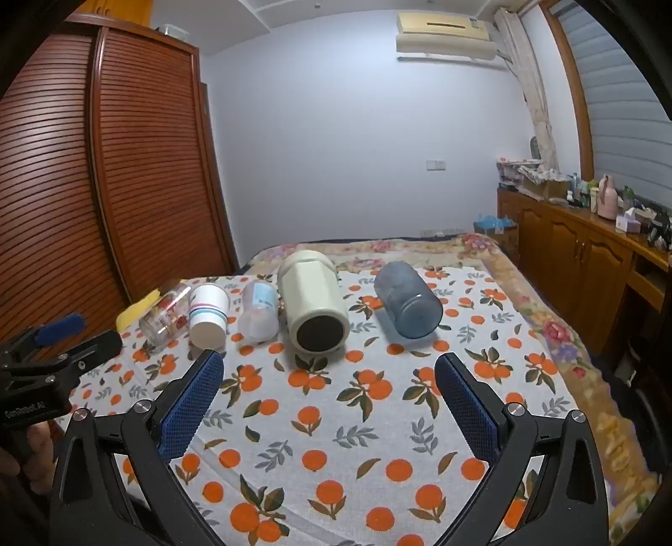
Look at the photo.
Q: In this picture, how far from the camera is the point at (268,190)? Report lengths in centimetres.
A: 221.0cm
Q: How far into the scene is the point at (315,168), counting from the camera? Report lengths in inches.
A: 81.2in
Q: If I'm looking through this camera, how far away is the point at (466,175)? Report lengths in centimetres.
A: 185.9cm
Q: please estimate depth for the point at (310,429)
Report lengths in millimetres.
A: 202mm
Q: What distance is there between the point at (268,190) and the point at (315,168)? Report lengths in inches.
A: 19.0in
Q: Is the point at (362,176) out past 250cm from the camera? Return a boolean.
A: false
